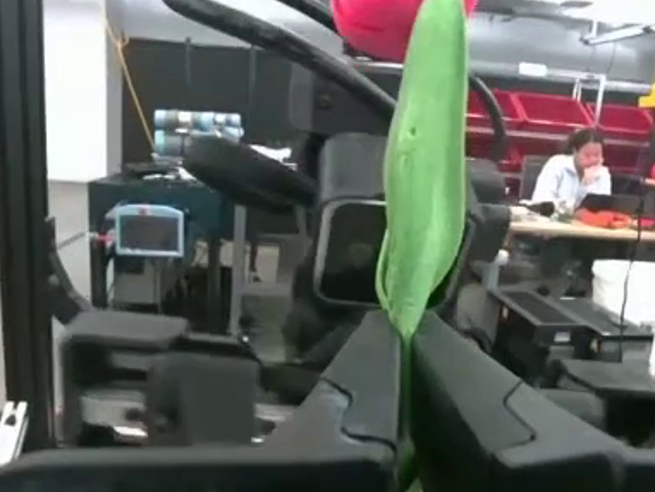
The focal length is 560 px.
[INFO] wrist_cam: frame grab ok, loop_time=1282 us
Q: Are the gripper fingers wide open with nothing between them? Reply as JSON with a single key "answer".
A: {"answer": "no"}
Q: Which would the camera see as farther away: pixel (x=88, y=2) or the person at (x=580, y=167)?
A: pixel (x=88, y=2)
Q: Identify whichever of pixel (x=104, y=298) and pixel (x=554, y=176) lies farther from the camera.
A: pixel (x=554, y=176)
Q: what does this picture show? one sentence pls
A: A close-up from a gripper camera of black fingers pinching a green leaf-like item with a pinkish-red top, with a busy lab in the background.
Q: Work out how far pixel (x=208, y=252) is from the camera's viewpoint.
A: 9.3 ft
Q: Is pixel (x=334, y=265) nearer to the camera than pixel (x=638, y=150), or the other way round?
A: pixel (x=334, y=265)
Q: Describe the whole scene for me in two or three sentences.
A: Black gripper fingers in the foreground are closed around something green and leaf-like, with a pinkish-red part above it at the top of the frame. Behind it is dark robot hardware in a workshop or lab space. Further back there's a blue-framed screen on the left, and on the right someone sits at a table in front of red bins.
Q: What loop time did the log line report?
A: 1282 us
